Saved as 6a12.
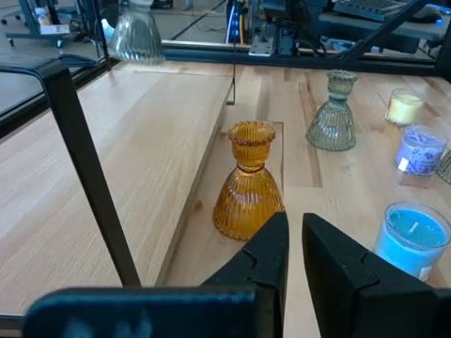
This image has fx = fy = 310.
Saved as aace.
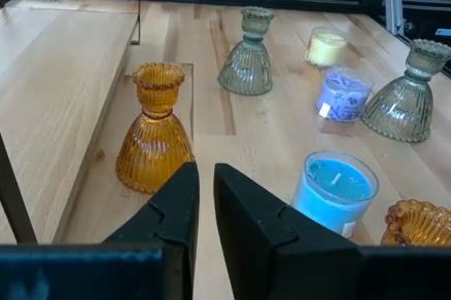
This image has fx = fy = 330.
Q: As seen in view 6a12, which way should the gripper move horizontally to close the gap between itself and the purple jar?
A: Right.
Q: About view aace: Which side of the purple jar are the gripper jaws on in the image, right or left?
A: Left.
